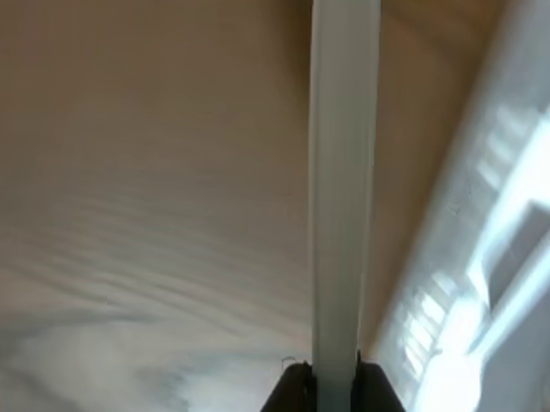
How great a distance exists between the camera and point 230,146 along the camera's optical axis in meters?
0.295

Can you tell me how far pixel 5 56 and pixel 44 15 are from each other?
2.8 cm

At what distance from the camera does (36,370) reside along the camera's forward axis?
29.9 centimetres

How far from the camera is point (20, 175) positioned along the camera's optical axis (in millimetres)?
289

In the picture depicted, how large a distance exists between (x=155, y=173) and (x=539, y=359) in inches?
9.76

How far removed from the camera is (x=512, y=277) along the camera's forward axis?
30.9cm

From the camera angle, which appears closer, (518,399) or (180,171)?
(180,171)

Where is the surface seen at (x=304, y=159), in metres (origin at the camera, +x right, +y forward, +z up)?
(0.017, 0.298, 0.025)

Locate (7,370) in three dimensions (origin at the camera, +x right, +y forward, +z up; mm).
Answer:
(-138, 298, -86)

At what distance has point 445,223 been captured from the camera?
30.5 cm

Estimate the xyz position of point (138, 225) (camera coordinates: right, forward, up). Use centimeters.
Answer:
(-7.1, 29.5, -1.0)

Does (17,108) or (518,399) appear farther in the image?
(518,399)

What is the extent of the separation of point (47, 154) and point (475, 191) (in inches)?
9.12

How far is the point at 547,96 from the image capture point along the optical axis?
302 millimetres

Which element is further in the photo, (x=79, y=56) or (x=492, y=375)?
(x=492, y=375)

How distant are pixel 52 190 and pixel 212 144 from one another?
0.276ft

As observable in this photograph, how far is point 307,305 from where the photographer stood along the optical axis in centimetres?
30.5

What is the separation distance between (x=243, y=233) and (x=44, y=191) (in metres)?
0.104

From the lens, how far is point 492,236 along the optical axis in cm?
30.7

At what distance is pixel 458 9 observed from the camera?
0.970 ft

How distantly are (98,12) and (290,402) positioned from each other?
259mm
